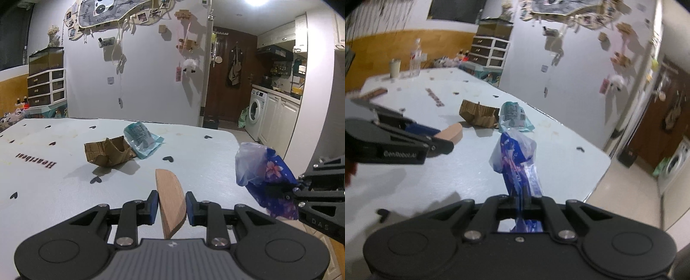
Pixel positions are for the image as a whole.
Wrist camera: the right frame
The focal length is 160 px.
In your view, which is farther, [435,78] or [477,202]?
[435,78]

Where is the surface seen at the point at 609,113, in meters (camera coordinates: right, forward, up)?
(0.561, 0.897, 0.228)

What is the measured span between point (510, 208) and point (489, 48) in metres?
1.445

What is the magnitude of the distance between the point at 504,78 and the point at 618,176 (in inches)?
69.73

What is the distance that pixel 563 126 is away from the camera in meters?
0.567

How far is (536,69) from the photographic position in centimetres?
118.4

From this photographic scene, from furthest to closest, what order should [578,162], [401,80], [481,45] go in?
[481,45] → [401,80] → [578,162]

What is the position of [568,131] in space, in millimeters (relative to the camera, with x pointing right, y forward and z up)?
(162, 545, 62)

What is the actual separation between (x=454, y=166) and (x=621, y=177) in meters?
2.066

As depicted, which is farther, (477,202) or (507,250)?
(477,202)

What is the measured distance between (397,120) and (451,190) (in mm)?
142

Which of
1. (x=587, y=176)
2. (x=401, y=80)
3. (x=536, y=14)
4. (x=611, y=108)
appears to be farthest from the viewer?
(x=536, y=14)

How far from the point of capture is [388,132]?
0.102 meters

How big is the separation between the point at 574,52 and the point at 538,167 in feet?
3.186

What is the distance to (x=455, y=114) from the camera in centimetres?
44.9

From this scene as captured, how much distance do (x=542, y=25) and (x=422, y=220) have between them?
1.407m

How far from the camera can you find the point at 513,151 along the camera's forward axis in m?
0.132

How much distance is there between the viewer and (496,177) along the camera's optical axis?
0.961 ft

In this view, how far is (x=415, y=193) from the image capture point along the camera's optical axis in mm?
210

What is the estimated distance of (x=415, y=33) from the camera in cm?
98.5

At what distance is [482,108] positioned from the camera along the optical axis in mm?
438

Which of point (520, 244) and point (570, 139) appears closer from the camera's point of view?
point (520, 244)

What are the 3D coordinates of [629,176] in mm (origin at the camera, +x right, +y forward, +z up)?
(1499, 1845, -379)
